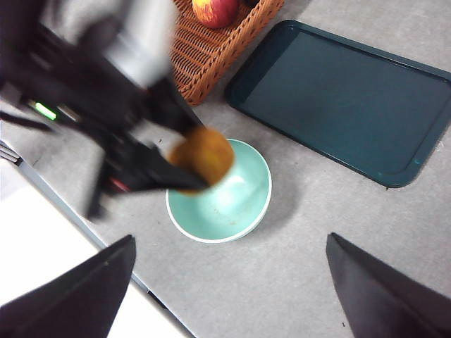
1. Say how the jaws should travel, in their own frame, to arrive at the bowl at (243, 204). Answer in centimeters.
right 1.5, down 11.0, forward 24.2
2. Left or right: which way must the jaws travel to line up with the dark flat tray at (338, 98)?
right
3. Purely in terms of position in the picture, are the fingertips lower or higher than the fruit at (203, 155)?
Lower
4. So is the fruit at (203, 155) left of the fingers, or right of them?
left
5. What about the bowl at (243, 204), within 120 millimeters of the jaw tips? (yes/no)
No
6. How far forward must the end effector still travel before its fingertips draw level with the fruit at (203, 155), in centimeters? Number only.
15.2
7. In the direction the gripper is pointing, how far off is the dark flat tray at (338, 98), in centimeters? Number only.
30.8
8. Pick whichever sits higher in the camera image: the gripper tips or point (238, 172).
Point (238, 172)
